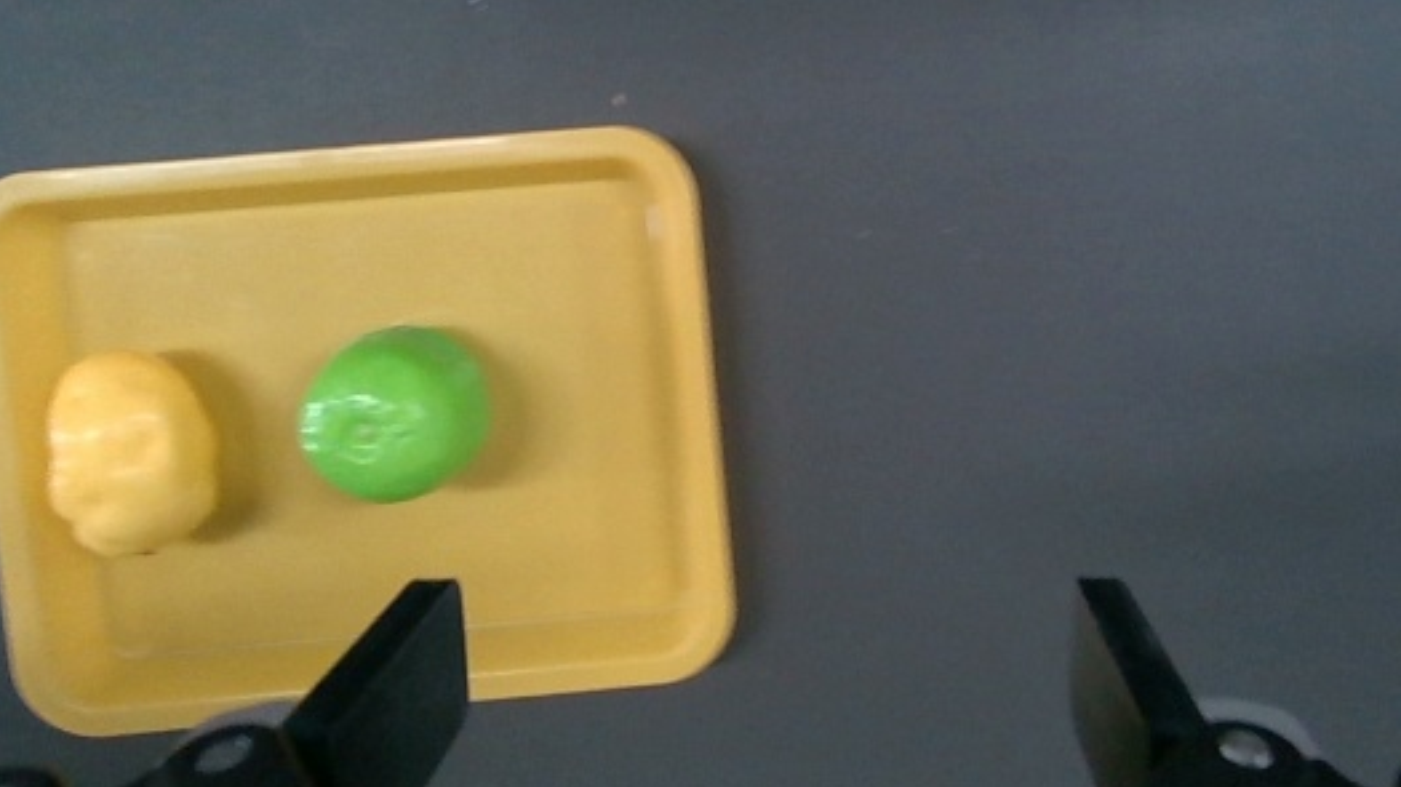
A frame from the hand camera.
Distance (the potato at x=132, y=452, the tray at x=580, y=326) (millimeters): 196
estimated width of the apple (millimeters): 81
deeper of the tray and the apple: tray
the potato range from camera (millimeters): 440
